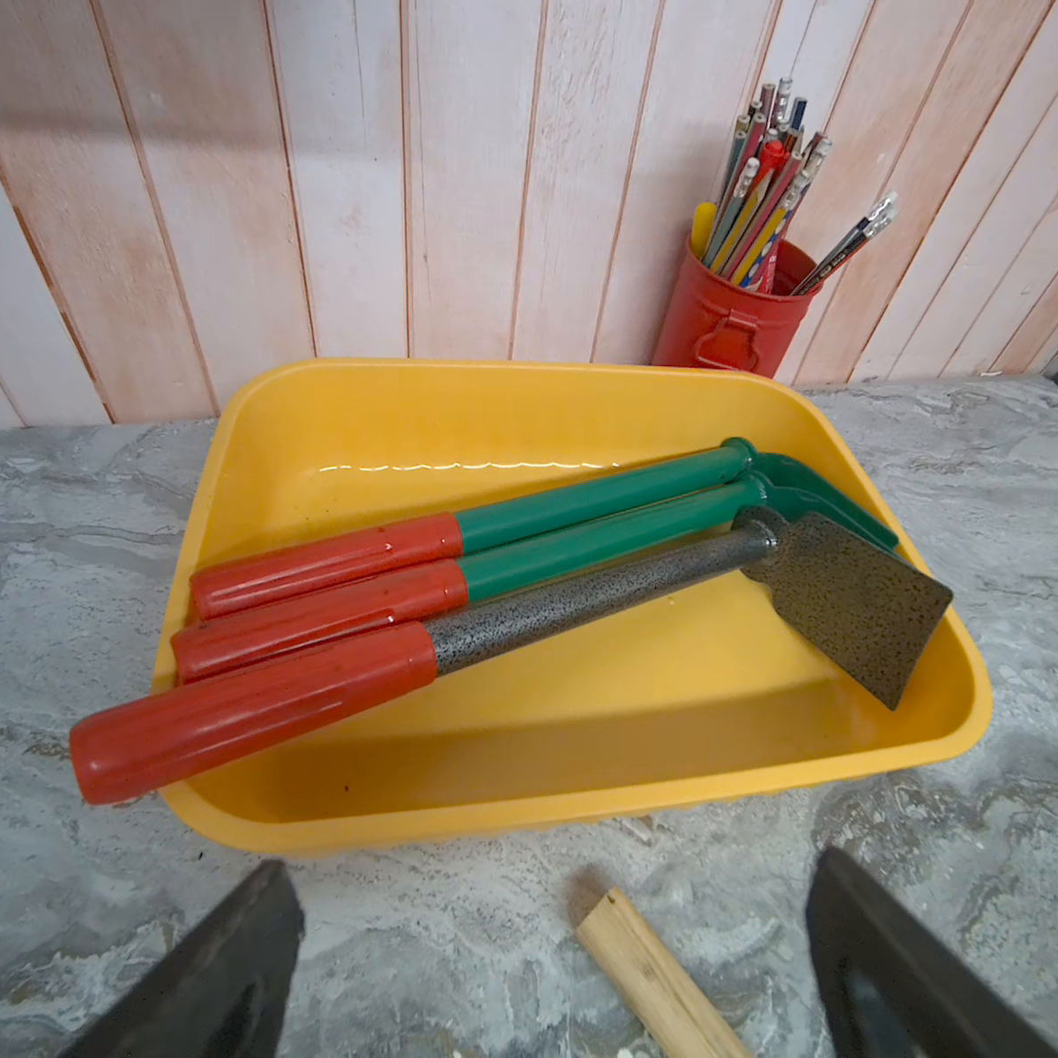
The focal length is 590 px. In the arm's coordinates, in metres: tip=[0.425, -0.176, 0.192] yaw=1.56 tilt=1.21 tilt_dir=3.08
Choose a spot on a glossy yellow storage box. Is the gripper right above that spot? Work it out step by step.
Glossy yellow storage box: at (632, 750)
Spot straight below the gripper: (486, 1011)
Offset right in the picture ≈ 0.065 m
Offset up in the picture ≈ 0.098 m
Picture right, in the arm's axes = (cos(yaw), sin(yaw)) = (cos(1.56), sin(1.56)) = (0.011, 1.000)
Picture up, in the arm's axes = (-sin(yaw), cos(yaw)) = (-1.000, 0.011)
Move = offset right × picture right + offset up × picture up = 0.065 × (0.011, 1.000) + 0.098 × (-1.000, 0.011) = (-0.097, 0.066) m
New position = tip + move = (0.425, -0.176) + (-0.097, 0.066) = (0.328, -0.110) m
Distance to move = √((-0.097)² + 0.066²) = 0.117 m
Lined up (within 0.02 m)? 0.117 ≥ 0.02, so no
